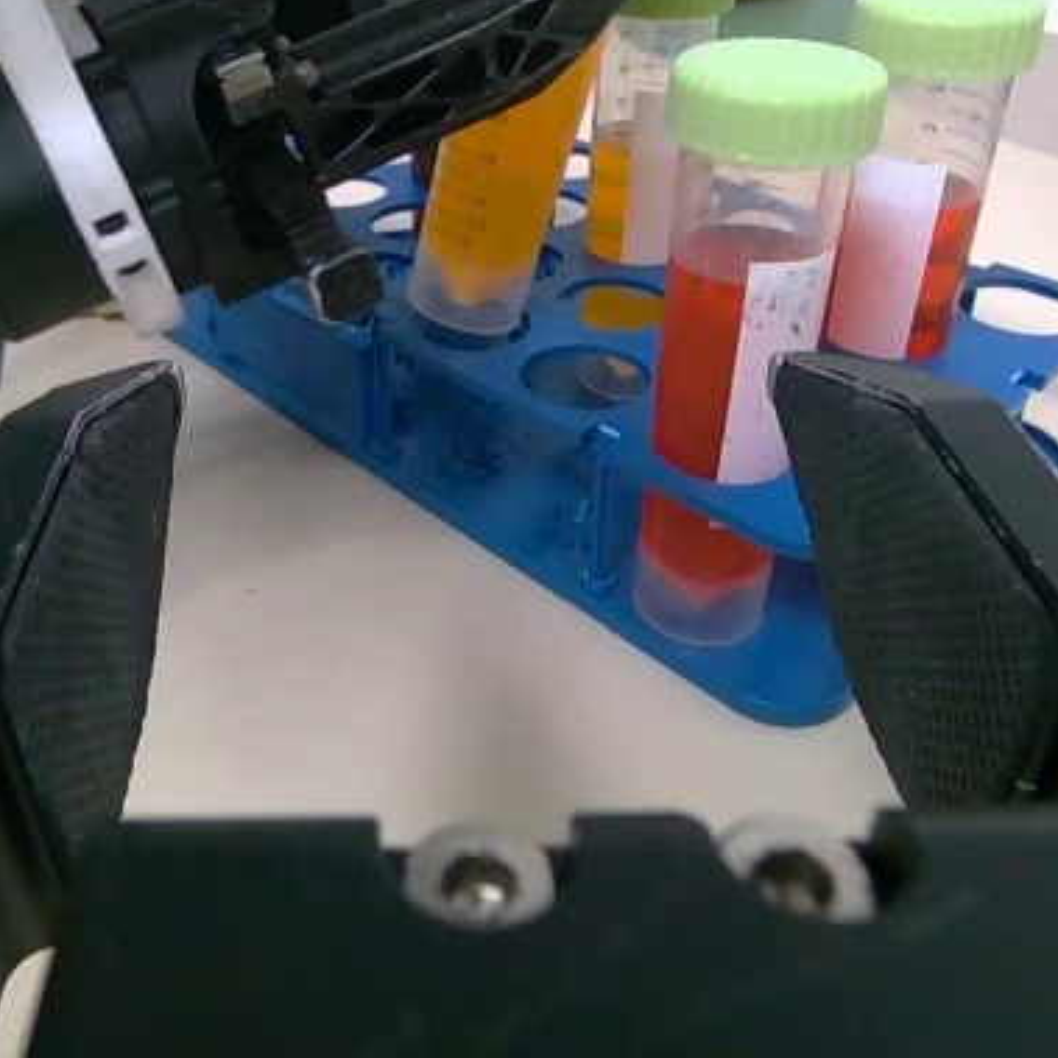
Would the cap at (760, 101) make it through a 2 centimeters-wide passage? Nope
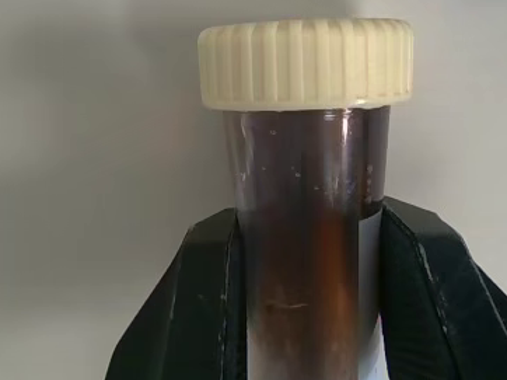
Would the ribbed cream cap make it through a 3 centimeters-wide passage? Yep
